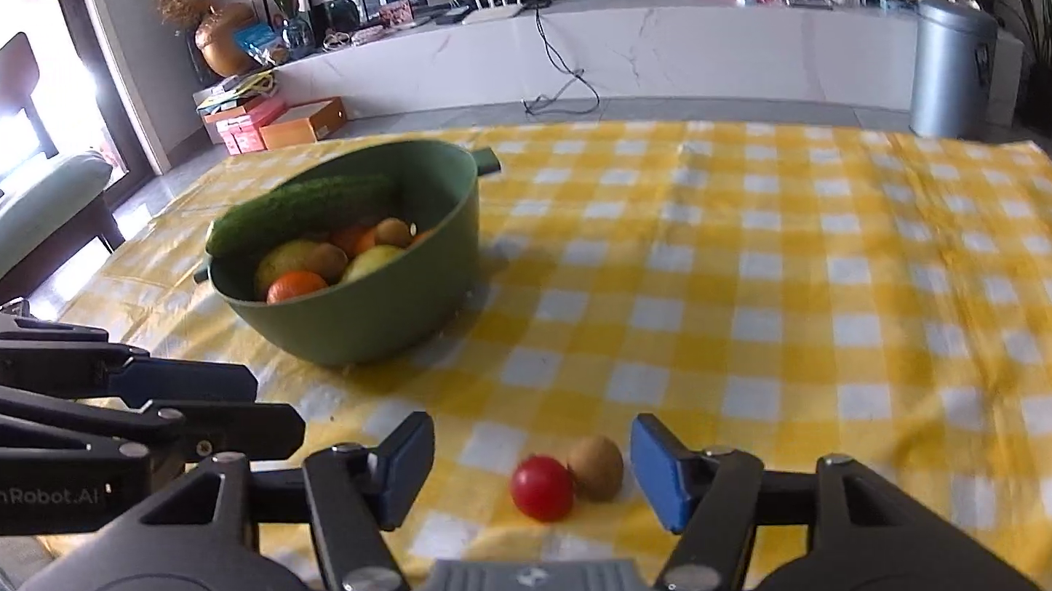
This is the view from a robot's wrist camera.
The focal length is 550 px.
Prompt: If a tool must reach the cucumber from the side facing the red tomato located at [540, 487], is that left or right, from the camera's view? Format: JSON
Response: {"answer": "right"}

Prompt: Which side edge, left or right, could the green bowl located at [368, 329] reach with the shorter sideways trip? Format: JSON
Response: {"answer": "left"}

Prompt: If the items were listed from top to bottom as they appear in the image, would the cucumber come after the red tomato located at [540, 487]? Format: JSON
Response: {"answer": "no"}

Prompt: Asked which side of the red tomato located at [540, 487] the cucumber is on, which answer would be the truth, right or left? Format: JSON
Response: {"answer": "left"}

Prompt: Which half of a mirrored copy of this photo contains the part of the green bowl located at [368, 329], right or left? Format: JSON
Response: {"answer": "right"}

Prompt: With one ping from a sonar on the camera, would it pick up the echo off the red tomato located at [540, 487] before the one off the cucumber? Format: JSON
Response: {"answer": "yes"}

